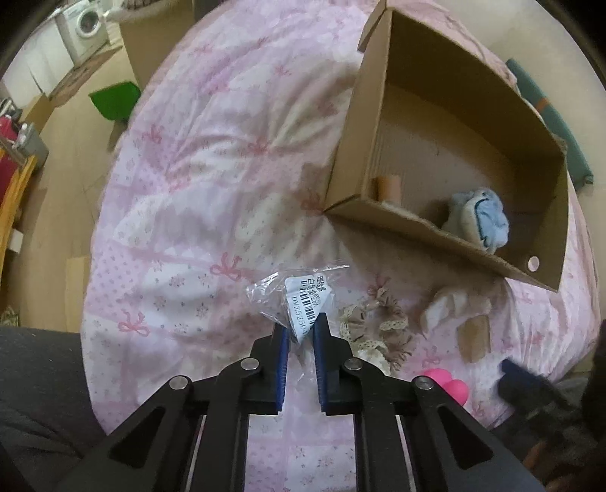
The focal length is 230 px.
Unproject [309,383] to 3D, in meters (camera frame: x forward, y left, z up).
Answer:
(0.155, -0.006, -0.093)

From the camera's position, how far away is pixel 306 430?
0.136 meters

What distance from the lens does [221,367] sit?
15.1 cm

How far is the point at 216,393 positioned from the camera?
0.062m

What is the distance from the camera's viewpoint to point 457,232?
0.173 metres

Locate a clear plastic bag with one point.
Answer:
(299,299)

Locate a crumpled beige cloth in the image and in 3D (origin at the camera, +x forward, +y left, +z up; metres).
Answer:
(451, 303), at (0.171, -0.132, -0.040)

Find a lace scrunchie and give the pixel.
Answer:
[383, 322]

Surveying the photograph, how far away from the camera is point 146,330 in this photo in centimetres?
13.9

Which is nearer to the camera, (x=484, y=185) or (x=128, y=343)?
(x=128, y=343)

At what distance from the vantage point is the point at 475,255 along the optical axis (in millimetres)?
140

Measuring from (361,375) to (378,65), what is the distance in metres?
0.177

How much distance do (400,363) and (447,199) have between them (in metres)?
0.174

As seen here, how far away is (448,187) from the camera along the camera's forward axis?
210 mm

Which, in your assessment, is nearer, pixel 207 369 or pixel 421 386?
pixel 421 386

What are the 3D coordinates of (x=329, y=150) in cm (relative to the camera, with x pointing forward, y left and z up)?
(20.7, -2.8, 10.4)

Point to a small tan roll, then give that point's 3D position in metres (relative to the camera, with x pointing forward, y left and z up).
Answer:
(388, 188), at (0.197, -0.081, 0.063)

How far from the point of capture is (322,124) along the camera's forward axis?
21.6 cm

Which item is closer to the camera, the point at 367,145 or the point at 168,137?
the point at 367,145

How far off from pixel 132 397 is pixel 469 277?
1.089 feet

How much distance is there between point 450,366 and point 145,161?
14.40 inches
